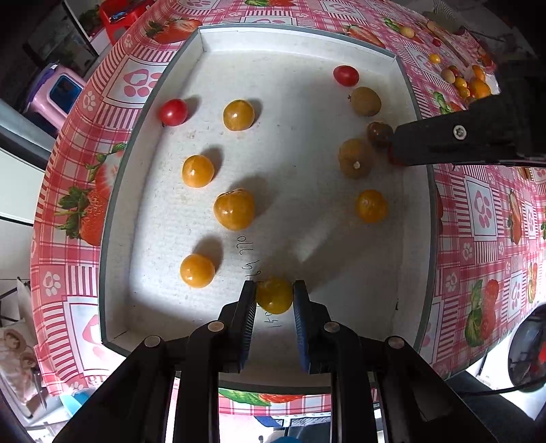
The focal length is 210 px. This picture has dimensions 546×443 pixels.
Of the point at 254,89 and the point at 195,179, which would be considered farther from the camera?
the point at 254,89

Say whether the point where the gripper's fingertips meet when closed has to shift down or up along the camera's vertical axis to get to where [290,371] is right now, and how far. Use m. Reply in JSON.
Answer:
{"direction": "down", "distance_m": 0.055}

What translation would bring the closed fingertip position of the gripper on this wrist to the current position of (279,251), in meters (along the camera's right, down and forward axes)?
(0.003, -0.023, 0.001)

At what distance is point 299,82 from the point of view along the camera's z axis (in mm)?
151

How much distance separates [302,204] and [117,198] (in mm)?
121

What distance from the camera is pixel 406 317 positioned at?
12.0 centimetres

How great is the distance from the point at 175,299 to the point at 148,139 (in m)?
0.117

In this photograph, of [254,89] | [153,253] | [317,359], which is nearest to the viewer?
[317,359]

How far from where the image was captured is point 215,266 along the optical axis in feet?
0.421

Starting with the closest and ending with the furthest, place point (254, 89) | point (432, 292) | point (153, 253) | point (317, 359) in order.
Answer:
point (317, 359) → point (432, 292) → point (153, 253) → point (254, 89)

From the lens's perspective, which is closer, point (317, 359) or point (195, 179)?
point (317, 359)

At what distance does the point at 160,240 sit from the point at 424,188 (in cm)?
18.7

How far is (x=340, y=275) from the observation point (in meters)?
0.132

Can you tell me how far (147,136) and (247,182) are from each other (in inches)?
3.34

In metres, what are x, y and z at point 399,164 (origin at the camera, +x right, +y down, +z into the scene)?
(0.102, -0.055, 0.144)

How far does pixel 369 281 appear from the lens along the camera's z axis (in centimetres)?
13.3

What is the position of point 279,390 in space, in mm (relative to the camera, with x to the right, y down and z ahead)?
(2, 87, 92)

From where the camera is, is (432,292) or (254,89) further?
(254,89)

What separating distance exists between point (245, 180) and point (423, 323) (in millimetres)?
154

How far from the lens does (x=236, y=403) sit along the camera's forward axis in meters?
0.117

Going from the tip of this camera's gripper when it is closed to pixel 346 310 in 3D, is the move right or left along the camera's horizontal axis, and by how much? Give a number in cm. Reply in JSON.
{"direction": "right", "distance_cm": 4.9}

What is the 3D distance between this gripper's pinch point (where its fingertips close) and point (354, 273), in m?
0.054

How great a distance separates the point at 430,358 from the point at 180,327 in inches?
8.51

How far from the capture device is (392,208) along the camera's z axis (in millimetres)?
140

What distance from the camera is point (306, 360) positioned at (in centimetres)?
6.4

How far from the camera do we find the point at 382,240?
0.137 m

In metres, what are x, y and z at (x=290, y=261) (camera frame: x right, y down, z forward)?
(0.010, 0.018, 0.131)
